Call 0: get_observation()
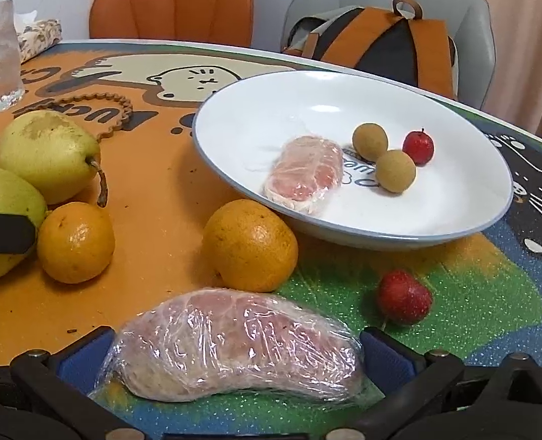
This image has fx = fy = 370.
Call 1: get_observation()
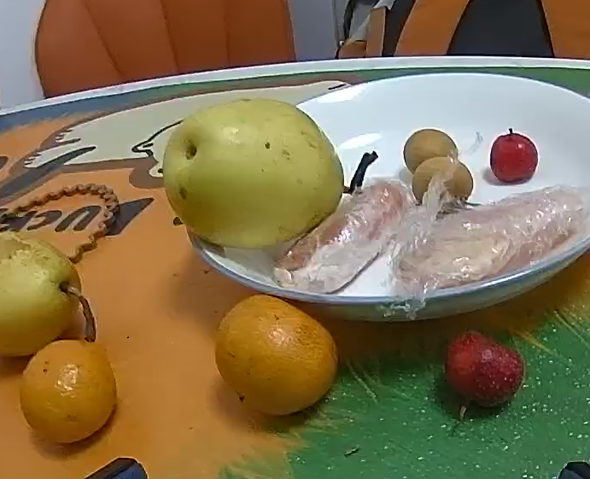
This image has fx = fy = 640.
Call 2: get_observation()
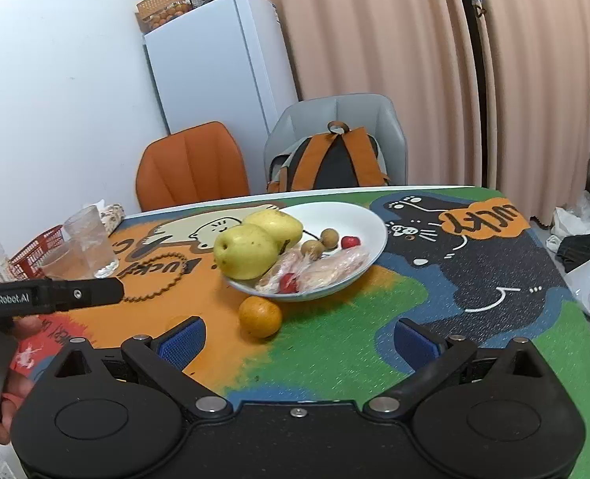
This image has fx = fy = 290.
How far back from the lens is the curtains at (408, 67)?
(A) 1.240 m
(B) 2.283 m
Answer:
(A)
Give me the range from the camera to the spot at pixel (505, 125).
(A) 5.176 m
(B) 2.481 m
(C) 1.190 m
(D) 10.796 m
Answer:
(C)
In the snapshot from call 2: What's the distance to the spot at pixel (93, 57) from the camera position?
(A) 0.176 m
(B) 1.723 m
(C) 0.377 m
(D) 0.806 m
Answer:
(D)
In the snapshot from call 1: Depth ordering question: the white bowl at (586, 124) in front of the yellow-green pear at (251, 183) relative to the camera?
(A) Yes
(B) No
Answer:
(B)
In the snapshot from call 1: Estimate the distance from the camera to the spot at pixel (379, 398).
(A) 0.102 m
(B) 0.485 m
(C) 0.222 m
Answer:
(C)
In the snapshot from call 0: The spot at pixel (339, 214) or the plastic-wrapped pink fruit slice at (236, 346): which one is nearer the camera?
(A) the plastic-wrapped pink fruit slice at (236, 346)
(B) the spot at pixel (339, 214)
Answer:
(A)
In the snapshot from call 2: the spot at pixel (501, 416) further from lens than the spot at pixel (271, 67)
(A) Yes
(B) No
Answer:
(B)
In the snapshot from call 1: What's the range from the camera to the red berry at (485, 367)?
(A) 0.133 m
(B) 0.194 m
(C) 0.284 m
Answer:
(B)
